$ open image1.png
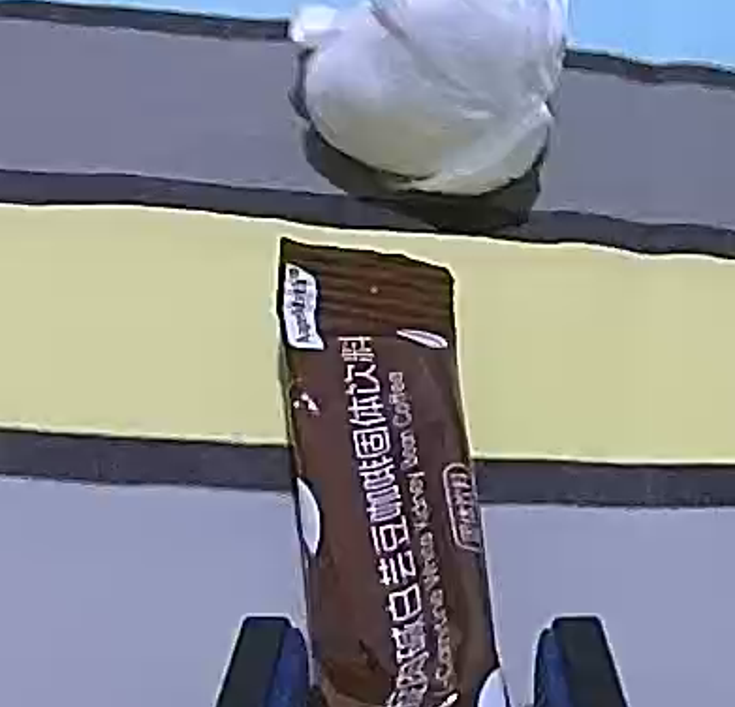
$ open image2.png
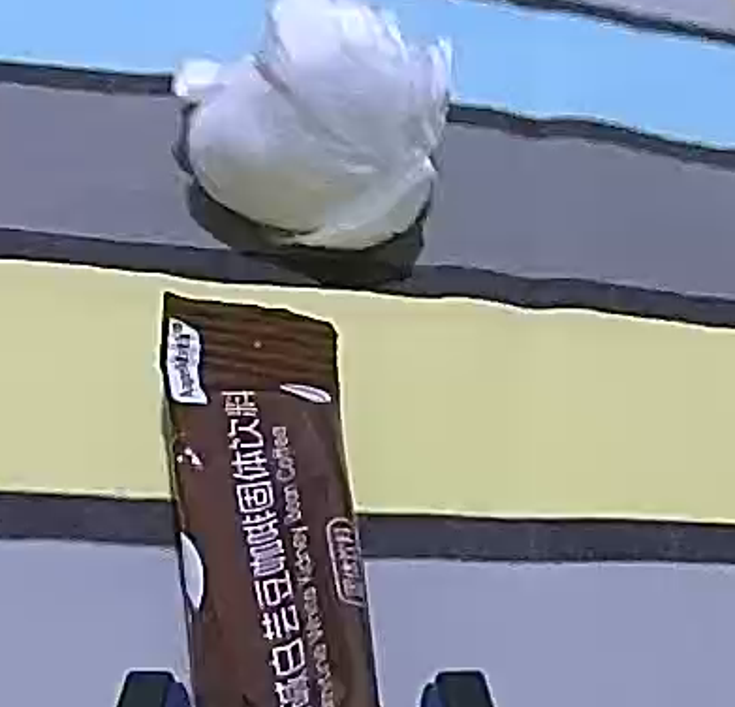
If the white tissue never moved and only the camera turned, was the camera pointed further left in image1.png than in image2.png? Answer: yes
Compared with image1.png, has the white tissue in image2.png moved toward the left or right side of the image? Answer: left
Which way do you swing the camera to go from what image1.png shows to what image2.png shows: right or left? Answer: right
